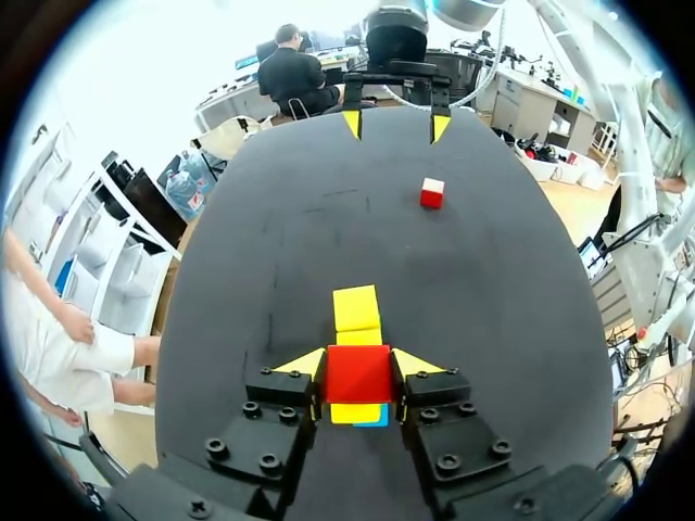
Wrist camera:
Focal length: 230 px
Q: please estimate depth for the surface at (x=421, y=347)
A: 8.7 inches
Q: please estimate depth for the surface at (x=488, y=281)
A: 9.7 inches
Q: please estimate depth for the surface at (x=201, y=168)
A: 59.2 inches
Q: please estimate depth for the surface at (x=548, y=227)
A: 10.7 inches
